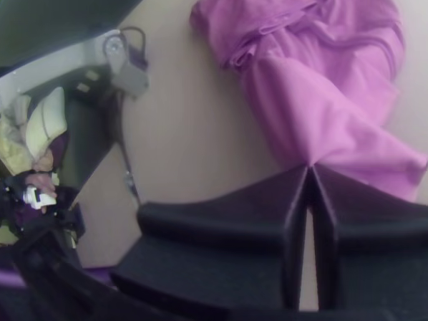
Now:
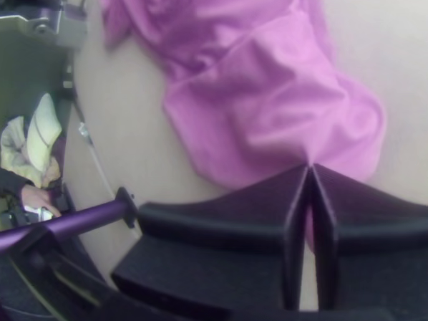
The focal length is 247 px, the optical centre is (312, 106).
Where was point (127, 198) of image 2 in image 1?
hidden
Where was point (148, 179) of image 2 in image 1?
hidden
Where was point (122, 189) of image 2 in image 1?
hidden
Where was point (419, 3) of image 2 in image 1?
out of view
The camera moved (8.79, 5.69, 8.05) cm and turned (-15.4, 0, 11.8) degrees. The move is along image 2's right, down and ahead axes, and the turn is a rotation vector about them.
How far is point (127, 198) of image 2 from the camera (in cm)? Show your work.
Same point in image 1: hidden, so can't triangulate
Depth by eye ≈ 24.3 cm
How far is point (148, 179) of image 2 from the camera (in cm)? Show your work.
Same point in image 1: hidden, so can't triangulate
Depth by eye ≈ 23.1 cm
